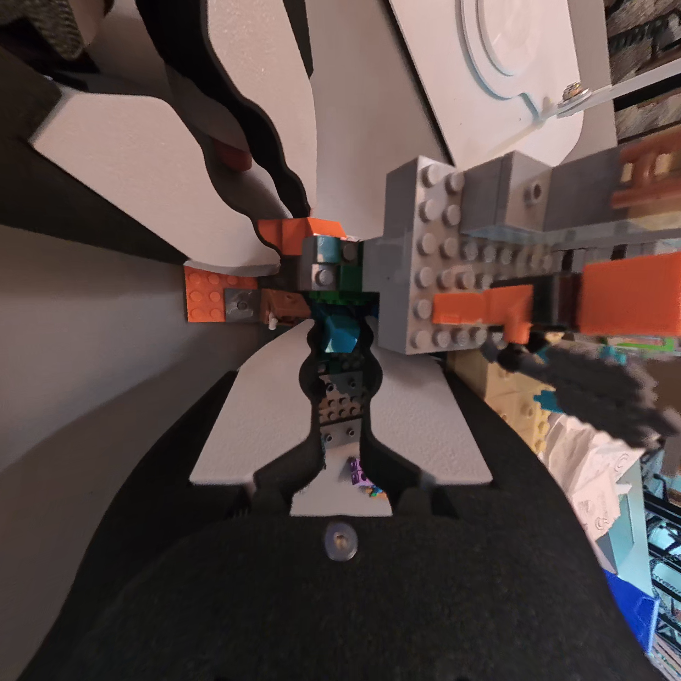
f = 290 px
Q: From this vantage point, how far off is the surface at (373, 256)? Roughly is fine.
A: 9cm
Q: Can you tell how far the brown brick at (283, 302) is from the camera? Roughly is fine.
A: 13cm
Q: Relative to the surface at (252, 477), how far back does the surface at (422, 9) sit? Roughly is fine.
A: 10cm
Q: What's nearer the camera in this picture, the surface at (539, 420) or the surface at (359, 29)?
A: the surface at (539, 420)
